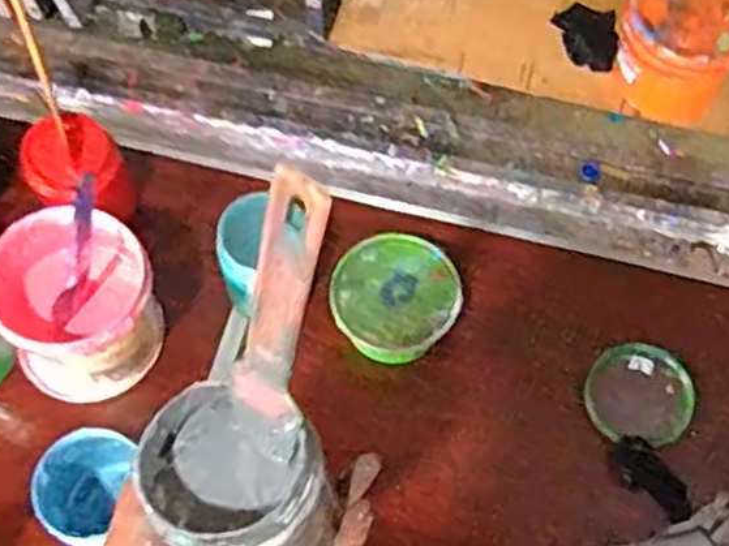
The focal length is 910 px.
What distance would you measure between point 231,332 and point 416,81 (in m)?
0.92

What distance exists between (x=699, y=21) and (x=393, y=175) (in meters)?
0.57

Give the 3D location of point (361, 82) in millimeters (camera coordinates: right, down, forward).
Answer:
(-3, -342, 1677)

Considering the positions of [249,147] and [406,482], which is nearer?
[406,482]

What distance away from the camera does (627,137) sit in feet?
5.42

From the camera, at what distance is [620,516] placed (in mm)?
776

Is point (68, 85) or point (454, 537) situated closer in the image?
point (454, 537)

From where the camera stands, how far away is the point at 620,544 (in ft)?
2.50

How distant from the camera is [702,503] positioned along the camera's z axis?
0.78 m

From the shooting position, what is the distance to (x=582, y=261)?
2.894 ft

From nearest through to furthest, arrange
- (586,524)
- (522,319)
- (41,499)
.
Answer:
(41,499), (586,524), (522,319)

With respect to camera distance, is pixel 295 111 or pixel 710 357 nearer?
pixel 710 357

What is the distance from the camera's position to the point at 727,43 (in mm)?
1483

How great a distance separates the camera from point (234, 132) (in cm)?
166.8

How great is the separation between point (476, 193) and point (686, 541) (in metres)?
0.99

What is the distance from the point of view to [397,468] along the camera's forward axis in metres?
0.81

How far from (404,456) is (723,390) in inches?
12.07

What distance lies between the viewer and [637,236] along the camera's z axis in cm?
163.1

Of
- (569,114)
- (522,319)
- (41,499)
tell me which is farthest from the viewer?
(569,114)

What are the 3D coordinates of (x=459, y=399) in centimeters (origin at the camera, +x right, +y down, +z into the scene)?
(8.8, 11.7, 82.6)

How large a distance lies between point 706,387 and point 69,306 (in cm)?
57.4

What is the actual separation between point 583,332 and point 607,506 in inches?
6.58

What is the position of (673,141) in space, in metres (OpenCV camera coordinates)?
(0.566, -0.240, 1.660)
